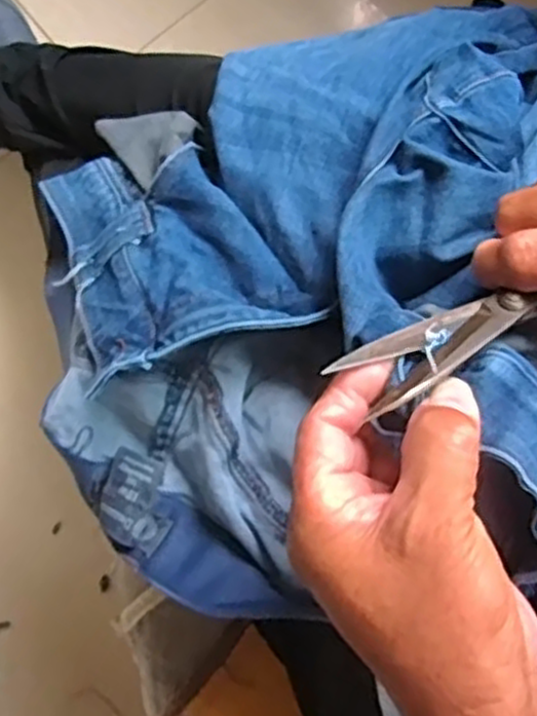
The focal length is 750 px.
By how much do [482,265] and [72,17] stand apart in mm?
821

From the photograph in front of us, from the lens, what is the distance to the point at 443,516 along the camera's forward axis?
0.285 metres

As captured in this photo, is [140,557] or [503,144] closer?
[503,144]

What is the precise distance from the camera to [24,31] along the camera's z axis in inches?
31.34

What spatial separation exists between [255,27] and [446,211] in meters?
0.713

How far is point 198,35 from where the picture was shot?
3.218ft

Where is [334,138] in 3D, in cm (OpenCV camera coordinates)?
(4.0, -13.6, 44.2)

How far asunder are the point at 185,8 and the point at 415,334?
2.649ft

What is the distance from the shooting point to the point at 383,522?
11.58 inches

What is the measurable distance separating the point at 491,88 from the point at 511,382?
0.179 m

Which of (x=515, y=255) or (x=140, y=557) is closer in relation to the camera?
(x=515, y=255)

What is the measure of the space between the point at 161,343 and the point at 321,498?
0.487 feet

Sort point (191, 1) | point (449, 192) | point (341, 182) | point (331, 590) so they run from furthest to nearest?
point (191, 1) > point (341, 182) > point (449, 192) > point (331, 590)

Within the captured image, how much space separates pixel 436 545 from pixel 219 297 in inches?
7.73

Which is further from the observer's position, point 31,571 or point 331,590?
point 31,571

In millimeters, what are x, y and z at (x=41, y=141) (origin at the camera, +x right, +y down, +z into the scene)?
(-220, -212, 710)

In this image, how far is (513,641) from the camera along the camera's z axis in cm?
28.6

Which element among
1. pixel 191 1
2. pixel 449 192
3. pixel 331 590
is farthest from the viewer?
pixel 191 1

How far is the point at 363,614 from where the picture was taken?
0.292 metres

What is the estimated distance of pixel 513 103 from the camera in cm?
40.3

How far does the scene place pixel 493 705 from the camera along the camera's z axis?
10.94 inches

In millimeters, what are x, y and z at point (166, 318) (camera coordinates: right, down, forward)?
(-57, -26, 435)

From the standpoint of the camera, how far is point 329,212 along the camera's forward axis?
444mm
